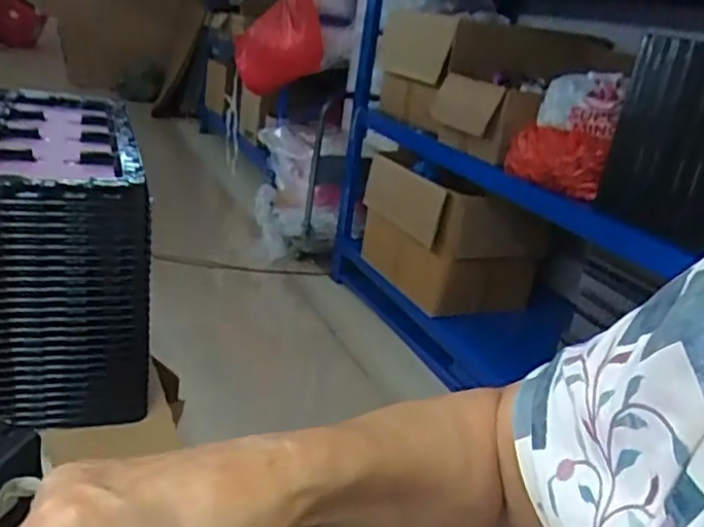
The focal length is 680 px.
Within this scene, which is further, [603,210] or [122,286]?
[603,210]

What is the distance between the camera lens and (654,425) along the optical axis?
0.877ft

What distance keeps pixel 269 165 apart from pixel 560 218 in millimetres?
1544

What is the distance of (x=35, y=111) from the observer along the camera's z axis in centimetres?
67.8

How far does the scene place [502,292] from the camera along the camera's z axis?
1.89 meters

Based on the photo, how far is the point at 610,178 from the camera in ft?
4.64

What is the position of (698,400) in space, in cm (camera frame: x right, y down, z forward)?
(12.6, 5.0, 25.1)

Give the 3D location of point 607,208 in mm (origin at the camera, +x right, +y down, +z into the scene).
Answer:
(523, -113, 1407)

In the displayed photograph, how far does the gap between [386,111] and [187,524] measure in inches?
81.15

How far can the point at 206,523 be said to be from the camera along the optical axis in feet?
0.81

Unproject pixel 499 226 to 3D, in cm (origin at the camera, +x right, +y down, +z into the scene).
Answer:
(39.7, -9.8, 184.0)

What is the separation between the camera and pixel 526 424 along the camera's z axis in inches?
14.34

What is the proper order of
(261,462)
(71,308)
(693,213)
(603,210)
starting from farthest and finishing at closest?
(603,210), (693,213), (71,308), (261,462)

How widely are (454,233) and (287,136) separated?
1095 millimetres

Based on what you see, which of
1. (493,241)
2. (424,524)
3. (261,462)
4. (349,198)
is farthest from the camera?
(349,198)

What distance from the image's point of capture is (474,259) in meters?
1.86

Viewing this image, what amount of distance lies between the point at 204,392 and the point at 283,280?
579mm

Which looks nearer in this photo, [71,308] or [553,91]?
[71,308]

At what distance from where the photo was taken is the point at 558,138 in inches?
57.95

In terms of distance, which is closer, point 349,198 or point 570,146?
point 570,146

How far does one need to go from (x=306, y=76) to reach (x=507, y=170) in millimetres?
1356

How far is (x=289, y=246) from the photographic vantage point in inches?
102.11

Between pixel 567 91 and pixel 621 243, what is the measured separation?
1.155ft
